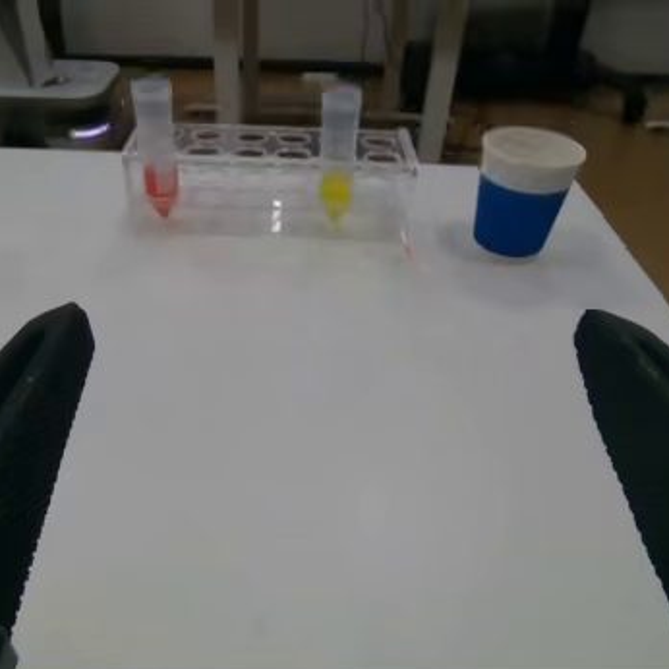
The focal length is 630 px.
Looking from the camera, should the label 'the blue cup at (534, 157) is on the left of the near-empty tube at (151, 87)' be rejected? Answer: yes
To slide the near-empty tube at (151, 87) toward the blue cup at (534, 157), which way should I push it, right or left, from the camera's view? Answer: right
